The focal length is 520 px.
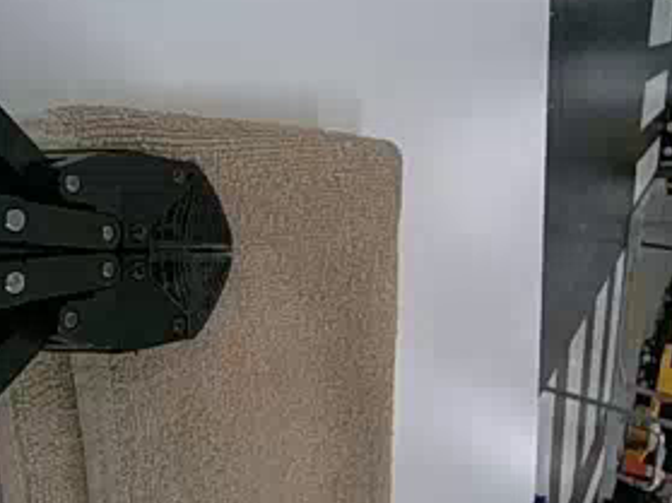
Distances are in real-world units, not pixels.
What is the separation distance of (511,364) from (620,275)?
6.058m

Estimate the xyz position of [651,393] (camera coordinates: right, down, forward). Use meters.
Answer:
(4.840, 2.195, 7.424)

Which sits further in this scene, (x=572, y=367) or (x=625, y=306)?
(x=625, y=306)

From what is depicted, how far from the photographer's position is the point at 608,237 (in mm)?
4948

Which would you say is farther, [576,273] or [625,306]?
[625,306]

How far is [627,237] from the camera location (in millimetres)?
5839

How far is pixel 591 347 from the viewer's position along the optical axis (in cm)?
499.3

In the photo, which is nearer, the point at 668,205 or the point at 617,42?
the point at 617,42

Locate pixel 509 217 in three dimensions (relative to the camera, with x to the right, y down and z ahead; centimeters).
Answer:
(16.6, -3.2, 48.3)

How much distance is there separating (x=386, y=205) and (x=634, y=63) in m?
5.762

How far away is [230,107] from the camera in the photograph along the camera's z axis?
0.766 ft

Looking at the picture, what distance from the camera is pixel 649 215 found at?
673.6cm

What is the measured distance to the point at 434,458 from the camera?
0.438 m

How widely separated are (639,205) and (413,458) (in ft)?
22.675

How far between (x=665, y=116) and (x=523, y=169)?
328.59 inches

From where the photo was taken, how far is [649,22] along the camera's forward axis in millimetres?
5156

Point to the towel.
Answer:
(292, 290)

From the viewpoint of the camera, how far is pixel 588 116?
380.1 centimetres
